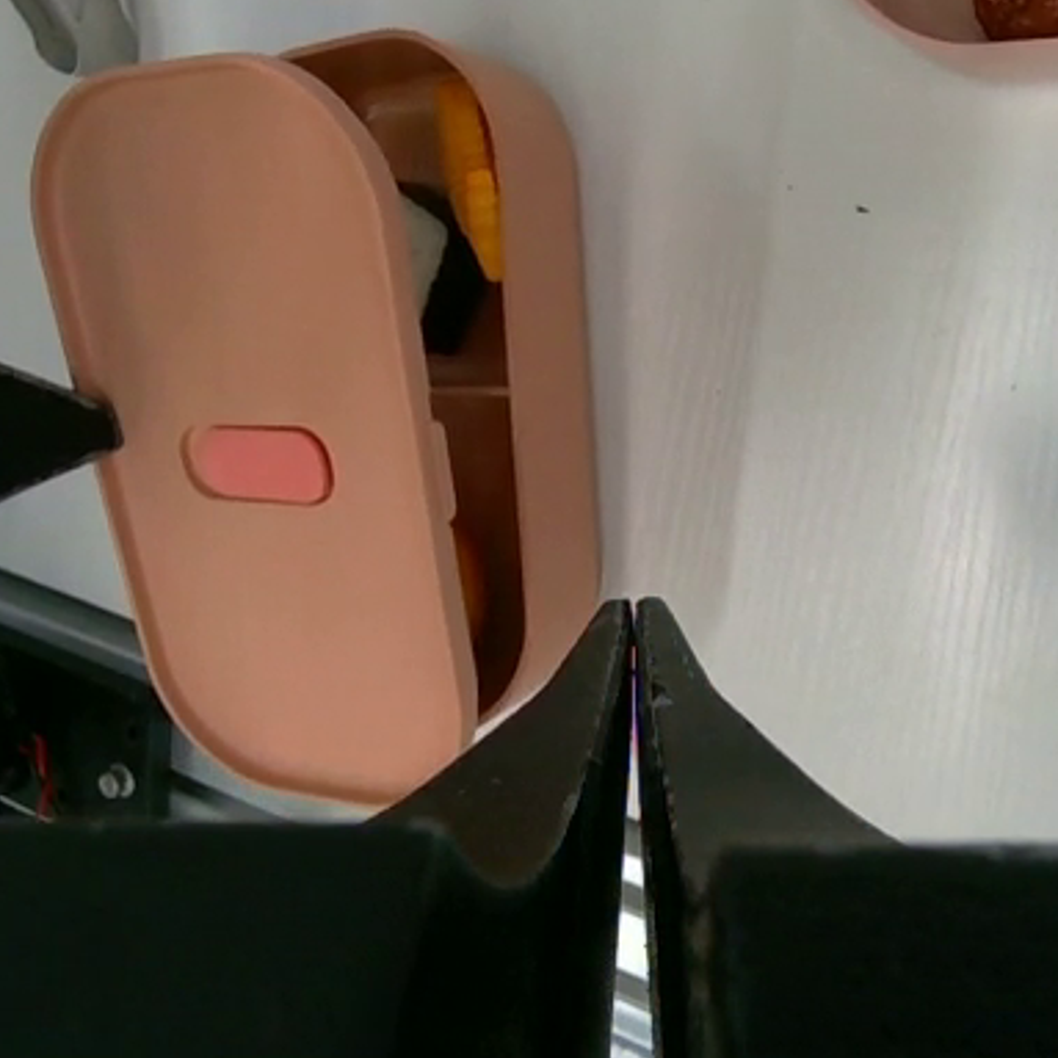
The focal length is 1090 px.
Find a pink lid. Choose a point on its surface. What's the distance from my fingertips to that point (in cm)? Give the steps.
Where the fingertips would meet: at (627, 615), depth: about 14.9 cm
Pink lid: at (216, 197), depth: about 24.3 cm
Ahead = object depth - fingertip depth = 24.3 - 14.9 = 9.4 cm
Right of the fingertips: about -9.5 cm
Down from the fingertips: about -8.1 cm
Total distance = sqrt(ahead^2 + right^2 + down^2) = sqrt(9.4^2 + (-9.5)^2 + (-8.1)^2) = 15.6 cm
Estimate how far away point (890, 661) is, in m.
0.281
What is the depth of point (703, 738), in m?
0.096
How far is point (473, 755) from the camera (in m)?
0.092
